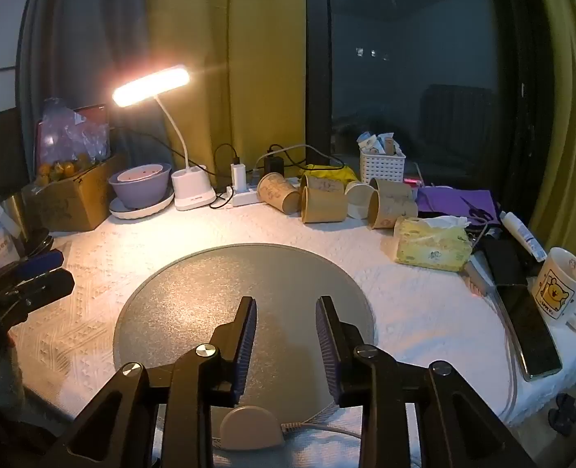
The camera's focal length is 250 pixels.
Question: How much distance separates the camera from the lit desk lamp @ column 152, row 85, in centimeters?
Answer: 35.4 cm.

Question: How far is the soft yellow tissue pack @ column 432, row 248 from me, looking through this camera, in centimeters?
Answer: 32.4 cm.

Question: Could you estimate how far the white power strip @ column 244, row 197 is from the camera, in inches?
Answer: 22.0 in.

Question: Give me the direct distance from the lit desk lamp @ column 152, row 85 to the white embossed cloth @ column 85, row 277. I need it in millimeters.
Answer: 361 mm.

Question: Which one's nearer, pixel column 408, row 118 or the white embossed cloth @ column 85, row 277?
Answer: The white embossed cloth @ column 85, row 277.

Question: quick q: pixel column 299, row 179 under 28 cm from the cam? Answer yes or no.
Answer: No.

